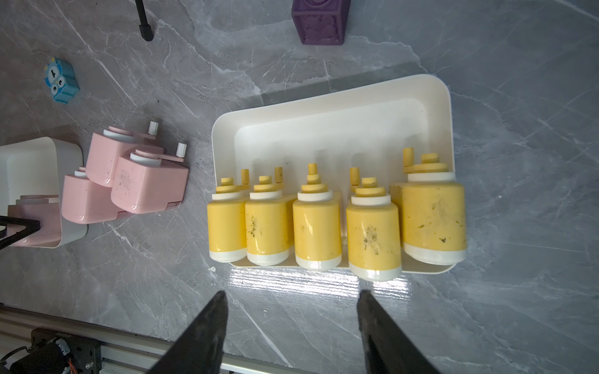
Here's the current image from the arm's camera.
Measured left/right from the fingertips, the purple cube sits 26 millimetres right.
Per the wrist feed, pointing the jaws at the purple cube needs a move up.
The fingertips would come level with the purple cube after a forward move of 217 millimetres.
